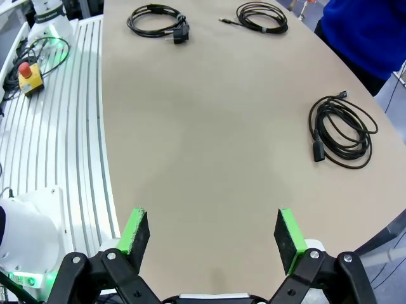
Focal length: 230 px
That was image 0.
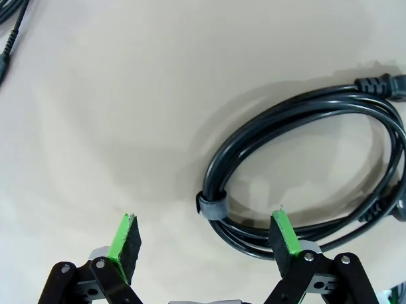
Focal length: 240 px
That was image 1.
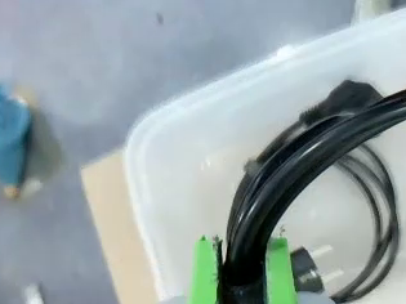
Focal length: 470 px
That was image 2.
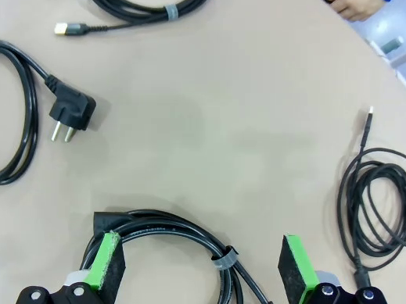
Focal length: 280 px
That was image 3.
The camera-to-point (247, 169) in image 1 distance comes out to 15.6 cm.
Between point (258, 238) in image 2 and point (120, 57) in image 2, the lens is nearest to point (258, 238) in image 2.
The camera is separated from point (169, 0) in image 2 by 151.1 cm.
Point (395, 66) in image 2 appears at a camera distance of 35.6 cm.
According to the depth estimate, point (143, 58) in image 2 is 151.1 cm from the camera.
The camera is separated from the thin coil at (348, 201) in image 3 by 28.5 cm.
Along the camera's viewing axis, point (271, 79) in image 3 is 29.1 cm out.
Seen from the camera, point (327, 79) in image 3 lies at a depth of 30.8 cm.
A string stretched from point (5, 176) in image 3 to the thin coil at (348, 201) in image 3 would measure 35.2 cm.
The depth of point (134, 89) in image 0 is 39.0 cm.
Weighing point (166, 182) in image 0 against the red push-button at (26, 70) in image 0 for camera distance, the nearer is point (166, 182) in image 0.
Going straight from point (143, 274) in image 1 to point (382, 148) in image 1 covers 22.6 cm.
